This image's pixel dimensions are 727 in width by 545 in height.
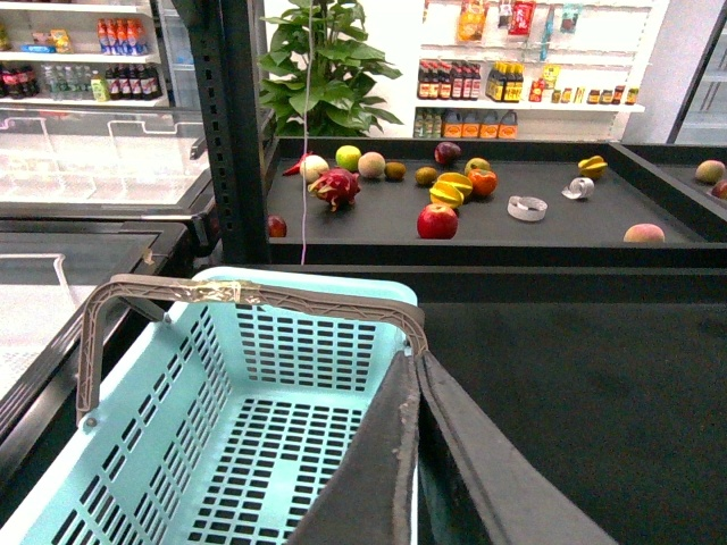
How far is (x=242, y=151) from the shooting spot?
2.500 feet

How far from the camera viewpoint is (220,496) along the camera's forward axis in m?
0.519

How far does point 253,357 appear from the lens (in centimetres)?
63.6

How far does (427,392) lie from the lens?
0.081 m

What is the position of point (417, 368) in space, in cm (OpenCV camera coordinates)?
(1.0, 1.7, 8.7)

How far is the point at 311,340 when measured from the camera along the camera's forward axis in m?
0.616

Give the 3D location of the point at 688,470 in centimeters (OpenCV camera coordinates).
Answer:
(42.9, 25.3, 59.2)

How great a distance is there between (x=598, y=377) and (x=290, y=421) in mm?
492

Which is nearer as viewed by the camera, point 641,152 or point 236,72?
point 236,72

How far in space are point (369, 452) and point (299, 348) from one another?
56.8cm

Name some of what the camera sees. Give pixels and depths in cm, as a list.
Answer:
- pale turquoise perforated plastic basket (285, 353): 62.9 cm

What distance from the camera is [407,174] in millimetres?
1455

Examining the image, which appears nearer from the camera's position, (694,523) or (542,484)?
(542,484)

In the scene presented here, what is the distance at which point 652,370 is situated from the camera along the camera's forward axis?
0.743 metres

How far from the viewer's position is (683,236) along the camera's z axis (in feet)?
3.819

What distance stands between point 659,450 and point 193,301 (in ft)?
2.086

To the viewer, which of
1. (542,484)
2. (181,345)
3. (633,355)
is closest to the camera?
(542,484)

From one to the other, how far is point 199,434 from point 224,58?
1.770 ft
